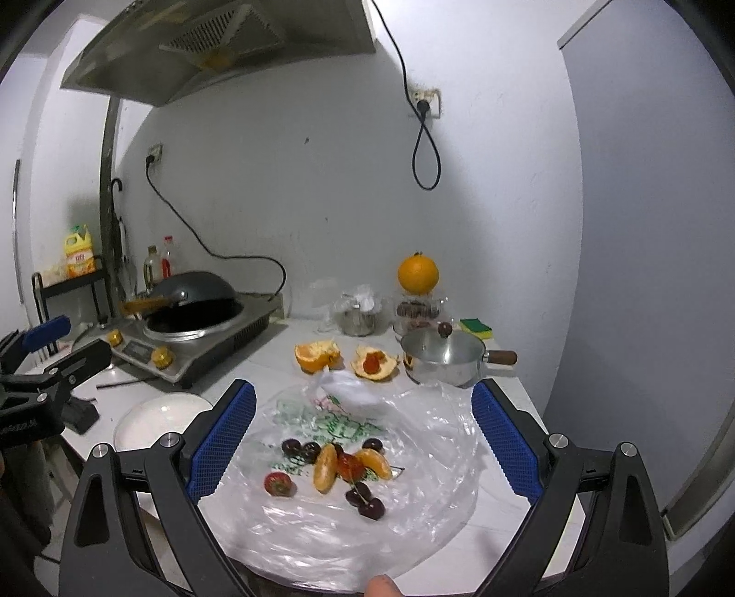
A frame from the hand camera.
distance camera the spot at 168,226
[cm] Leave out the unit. 84.8
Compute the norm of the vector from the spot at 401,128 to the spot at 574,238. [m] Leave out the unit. 0.595
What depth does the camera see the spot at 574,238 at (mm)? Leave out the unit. 654
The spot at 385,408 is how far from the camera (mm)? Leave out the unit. 368
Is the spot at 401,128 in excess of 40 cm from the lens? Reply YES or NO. YES
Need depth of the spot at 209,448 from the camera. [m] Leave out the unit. 0.068
